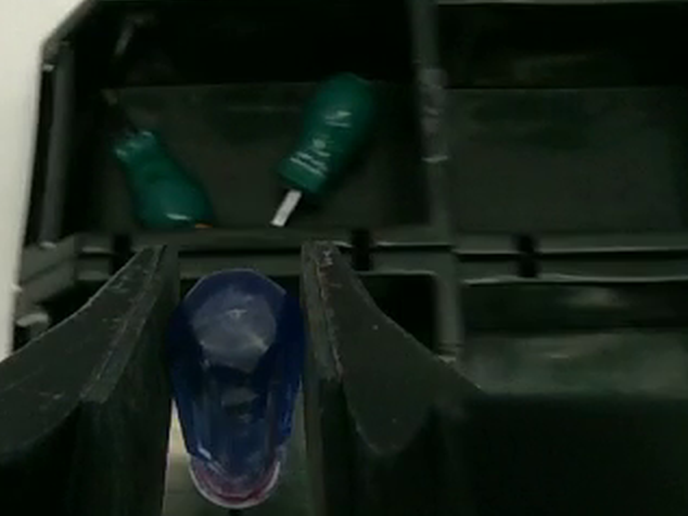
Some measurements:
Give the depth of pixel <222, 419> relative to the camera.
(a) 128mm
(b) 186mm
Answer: a
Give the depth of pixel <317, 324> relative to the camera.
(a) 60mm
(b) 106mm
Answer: b
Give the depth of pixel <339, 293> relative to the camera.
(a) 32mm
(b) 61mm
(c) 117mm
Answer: c
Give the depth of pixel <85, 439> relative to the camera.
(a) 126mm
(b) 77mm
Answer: b
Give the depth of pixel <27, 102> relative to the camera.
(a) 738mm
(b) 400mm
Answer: b
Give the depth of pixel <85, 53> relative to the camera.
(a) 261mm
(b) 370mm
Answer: b
